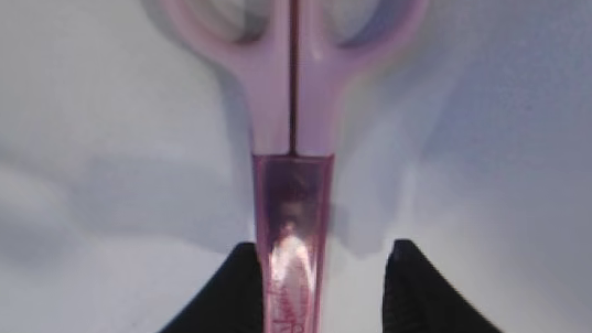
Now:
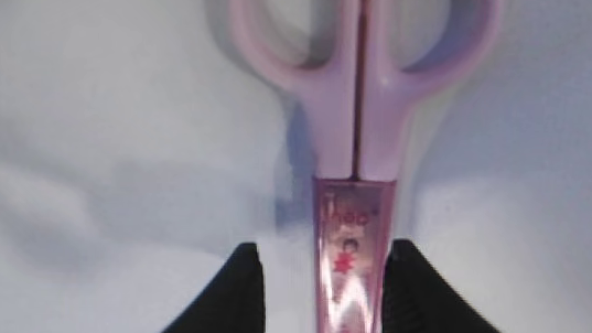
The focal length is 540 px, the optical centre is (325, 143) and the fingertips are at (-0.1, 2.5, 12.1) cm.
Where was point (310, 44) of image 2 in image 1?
[245, 19]
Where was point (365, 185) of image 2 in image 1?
[303, 161]
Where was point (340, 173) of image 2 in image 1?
[278, 149]
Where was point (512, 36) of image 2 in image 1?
[440, 15]
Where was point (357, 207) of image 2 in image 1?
[296, 184]
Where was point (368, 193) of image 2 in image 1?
[306, 169]
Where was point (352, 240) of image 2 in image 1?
[292, 216]
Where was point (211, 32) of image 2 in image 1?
[143, 8]
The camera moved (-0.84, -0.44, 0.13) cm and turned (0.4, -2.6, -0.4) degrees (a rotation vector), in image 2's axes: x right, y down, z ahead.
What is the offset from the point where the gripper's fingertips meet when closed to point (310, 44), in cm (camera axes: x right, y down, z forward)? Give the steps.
In image 1: (245, 19)
Lens distortion: small
With the camera's turn undone = (245, 19) rotated by (-0.4, 2.6, 0.4) degrees = (271, 23)
Disparity in x = 271 - 310 = -39 px
Pixels from centre = 271 - 325 = -54 px
Depth = (focal length * move right - pixels from centre * move ahead) / disparity = (540 * (-0.84) - (-54) * 0.13) / (-39) = (-453.6 - (-7.02)) / (-39) = -446.58 / (-39) = 11.5 cm
Right of the camera = (x - centre x) * depth / focal length = (310 - 325) * 11.5 / 540 = -0.3 cm
Down from the camera = (y - centre y) * depth / focal length = (44 - 143) * 11.5 / 540 = -2.1 cm
Offset = (right, down, depth) - fingertips = (-0.3, -2.1, 11.5) - (-0.1, 2.5, 12.1) = (-0.2, -4.6, -0.6) cm
Would closing now pinch that exact spot? no
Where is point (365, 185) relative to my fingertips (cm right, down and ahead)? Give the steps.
In image 1: (303, 161)
Lens distortion: small
With the camera's turn undone = (303, 161) rotated by (-0.4, 2.6, 0.4) degrees = (327, 165)
Disparity in x = 327 - 365 = -38 px
Pixels from centre = 327 - 325 = 2 px
Depth = (focal length * move right - pixels from centre * move ahead) / disparity = (540 * (-0.84) - 2 * 0.13) / (-38) = (-453.6 - 0.26) / (-38) = -453.86 / (-38) = 11.9 cm
Right of the camera = (x - centre x) * depth / focal length = (365 - 325) * 11.9 / 540 = 0.9 cm
Down from the camera = (y - centre y) * depth / focal length = (185 - 143) * 11.9 / 540 = 0.9 cm
Offset = (right, down, depth) - fingertips = (0.9, 0.9, 11.9) - (-0.1, 2.5, 12.1) = (1.0, -1.6, -0.2) cm
Would closing now pinch that exact spot? maybe
